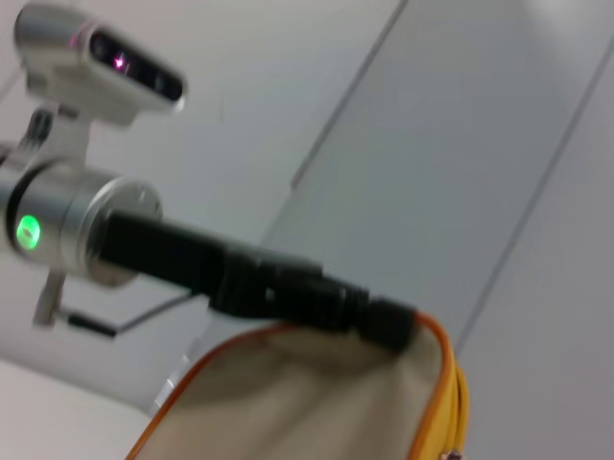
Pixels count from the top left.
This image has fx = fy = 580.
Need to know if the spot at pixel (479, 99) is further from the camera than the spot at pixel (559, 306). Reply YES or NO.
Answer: YES.
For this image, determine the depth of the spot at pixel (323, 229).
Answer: 82 centimetres.
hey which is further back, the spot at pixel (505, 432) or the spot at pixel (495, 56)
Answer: The spot at pixel (495, 56).
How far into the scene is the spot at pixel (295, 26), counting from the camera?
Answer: 88 centimetres.
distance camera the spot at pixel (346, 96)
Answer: 94 centimetres.
